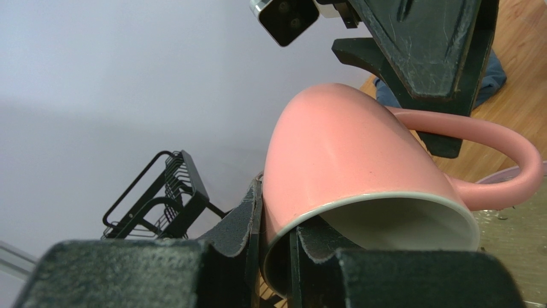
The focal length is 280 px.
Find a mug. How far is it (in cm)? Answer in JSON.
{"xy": [352, 172], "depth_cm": 8.7}
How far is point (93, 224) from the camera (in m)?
0.592
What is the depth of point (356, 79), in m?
0.739
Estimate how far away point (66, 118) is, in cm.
54.0
